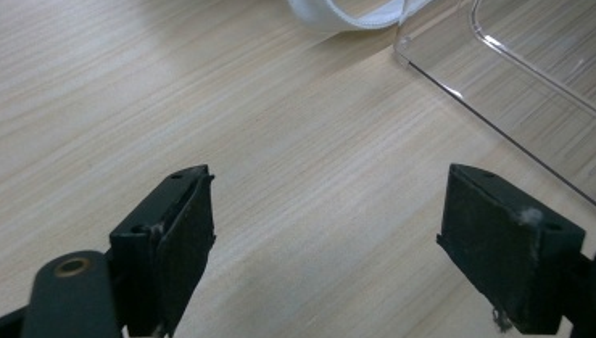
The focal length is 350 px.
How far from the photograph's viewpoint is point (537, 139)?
0.152 metres

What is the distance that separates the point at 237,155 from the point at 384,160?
0.063m

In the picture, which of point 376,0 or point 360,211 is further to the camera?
point 376,0

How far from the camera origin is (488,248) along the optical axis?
0.250ft

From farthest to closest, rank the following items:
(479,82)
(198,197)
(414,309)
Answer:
(479,82), (414,309), (198,197)

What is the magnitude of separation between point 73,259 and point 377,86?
0.471 feet

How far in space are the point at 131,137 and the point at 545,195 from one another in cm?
17.8

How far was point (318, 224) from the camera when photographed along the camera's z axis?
13.6 centimetres

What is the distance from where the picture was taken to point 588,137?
151 mm

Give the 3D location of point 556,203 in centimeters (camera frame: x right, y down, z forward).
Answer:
(10.3, 1.4, 13.7)

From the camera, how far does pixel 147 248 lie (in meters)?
0.066

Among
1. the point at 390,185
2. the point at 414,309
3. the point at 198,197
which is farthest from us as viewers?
the point at 390,185

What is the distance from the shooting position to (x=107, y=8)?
0.205 m

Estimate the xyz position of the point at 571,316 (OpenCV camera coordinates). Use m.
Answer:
(0.049, 0.027, 0.063)

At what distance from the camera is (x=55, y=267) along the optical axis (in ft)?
0.213

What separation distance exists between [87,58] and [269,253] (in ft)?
0.479

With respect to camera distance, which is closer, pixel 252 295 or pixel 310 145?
pixel 252 295

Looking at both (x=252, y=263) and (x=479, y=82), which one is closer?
(x=252, y=263)

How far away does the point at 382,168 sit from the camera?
0.484ft

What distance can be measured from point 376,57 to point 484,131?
64mm

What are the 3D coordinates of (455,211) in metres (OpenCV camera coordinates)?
(0.040, 0.011, 0.088)

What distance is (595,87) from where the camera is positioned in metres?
0.164

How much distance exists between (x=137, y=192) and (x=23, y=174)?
5.3 cm
